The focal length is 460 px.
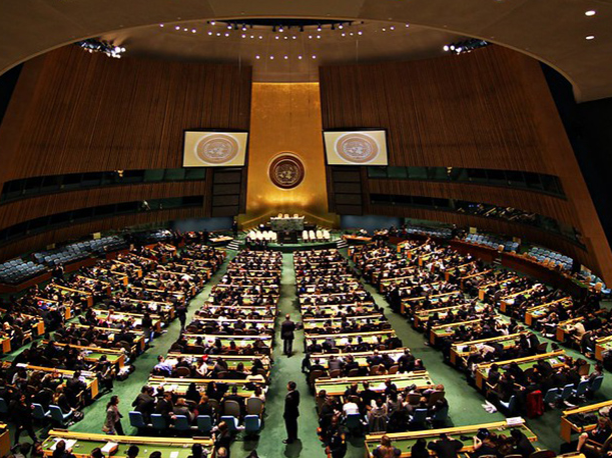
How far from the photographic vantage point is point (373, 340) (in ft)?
39.7

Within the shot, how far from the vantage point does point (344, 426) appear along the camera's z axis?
27.1 feet

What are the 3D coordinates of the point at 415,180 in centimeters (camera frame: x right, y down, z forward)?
(630, -281, 2653)

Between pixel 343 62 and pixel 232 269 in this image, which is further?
pixel 343 62

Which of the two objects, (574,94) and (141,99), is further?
(141,99)

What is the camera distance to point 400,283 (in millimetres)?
18150

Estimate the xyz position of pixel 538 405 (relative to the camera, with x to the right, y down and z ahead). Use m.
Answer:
(4.69, 3.57, 9.30)

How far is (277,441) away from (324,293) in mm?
8345

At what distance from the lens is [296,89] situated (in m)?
31.4

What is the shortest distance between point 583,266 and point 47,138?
21.1 m

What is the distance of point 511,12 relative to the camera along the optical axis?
8289 millimetres

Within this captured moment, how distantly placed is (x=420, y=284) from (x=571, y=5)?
11.6 m

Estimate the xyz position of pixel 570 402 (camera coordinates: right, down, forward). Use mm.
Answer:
(5600, 3682, 9771)

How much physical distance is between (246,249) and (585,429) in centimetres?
2147

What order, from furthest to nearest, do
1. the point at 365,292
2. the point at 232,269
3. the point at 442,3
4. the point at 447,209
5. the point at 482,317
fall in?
the point at 447,209
the point at 232,269
the point at 365,292
the point at 482,317
the point at 442,3

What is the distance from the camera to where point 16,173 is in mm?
16488

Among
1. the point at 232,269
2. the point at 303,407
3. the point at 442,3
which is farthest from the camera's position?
the point at 232,269

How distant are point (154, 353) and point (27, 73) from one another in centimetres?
1041

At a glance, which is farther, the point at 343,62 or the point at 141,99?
the point at 343,62

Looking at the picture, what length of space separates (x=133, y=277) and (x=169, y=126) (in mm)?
9514

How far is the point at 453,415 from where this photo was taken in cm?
954

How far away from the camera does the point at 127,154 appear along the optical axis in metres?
23.2

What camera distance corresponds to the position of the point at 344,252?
1095 inches
